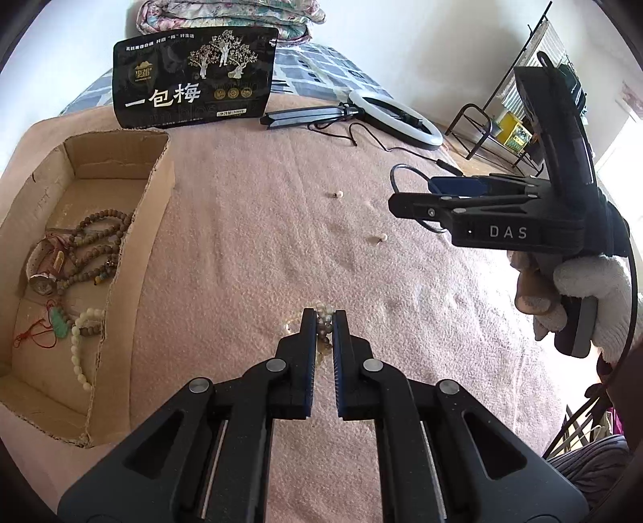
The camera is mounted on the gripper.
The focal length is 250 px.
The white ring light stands 0.04 m high.
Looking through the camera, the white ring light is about 0.47 m away.
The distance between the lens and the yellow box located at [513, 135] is 1.44 m.
